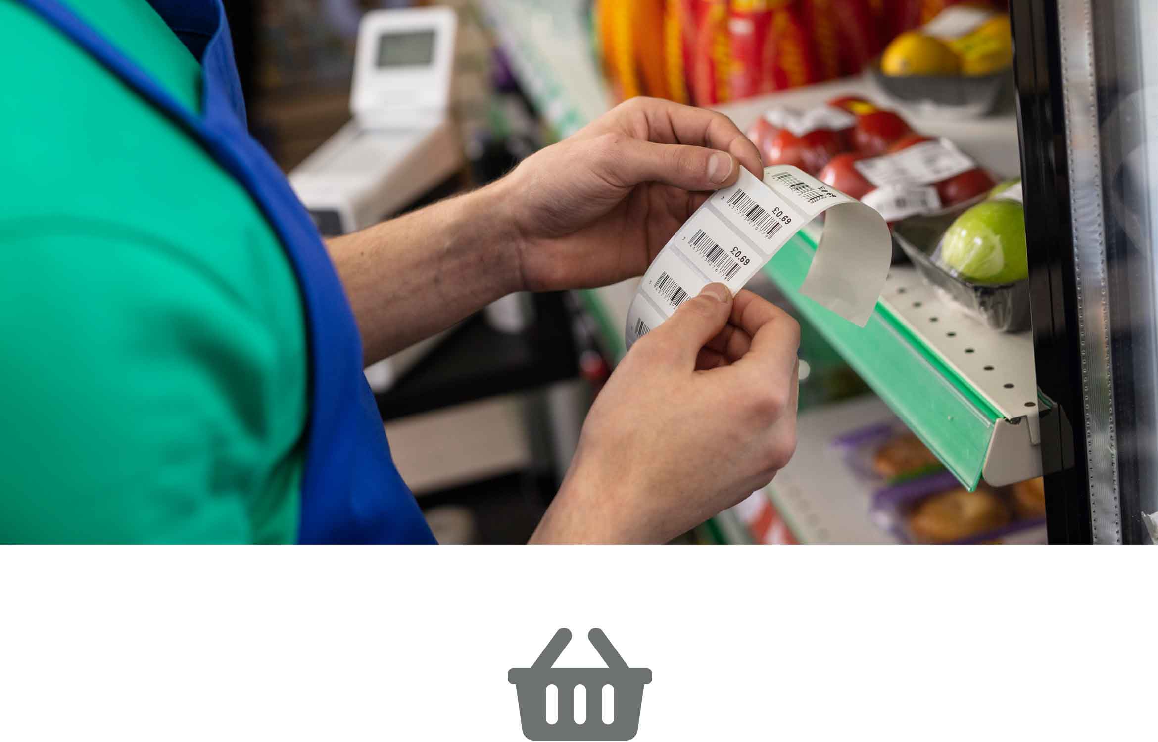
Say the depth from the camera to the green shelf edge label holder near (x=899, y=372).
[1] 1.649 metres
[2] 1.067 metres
[2]
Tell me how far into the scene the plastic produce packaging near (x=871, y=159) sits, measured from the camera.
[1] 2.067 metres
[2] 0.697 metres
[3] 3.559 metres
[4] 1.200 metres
[4]
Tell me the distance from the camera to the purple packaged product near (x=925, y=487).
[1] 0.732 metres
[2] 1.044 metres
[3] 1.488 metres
[3]
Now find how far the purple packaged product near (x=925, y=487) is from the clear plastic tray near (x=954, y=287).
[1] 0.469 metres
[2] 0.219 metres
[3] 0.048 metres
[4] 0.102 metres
[1]
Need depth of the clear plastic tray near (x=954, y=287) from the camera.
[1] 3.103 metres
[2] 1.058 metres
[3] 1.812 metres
[2]
